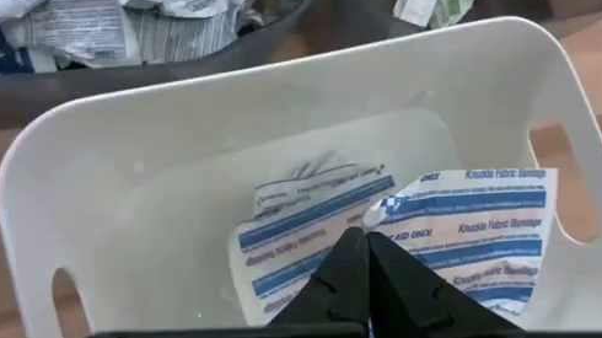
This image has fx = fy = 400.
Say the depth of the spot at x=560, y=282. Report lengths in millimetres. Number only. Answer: 171
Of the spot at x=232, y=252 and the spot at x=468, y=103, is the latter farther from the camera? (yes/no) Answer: yes
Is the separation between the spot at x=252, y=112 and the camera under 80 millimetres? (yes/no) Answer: no
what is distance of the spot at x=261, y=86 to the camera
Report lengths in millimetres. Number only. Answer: 134
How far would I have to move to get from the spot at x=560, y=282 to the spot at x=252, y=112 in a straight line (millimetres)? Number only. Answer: 156
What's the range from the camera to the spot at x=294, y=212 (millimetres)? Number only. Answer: 172
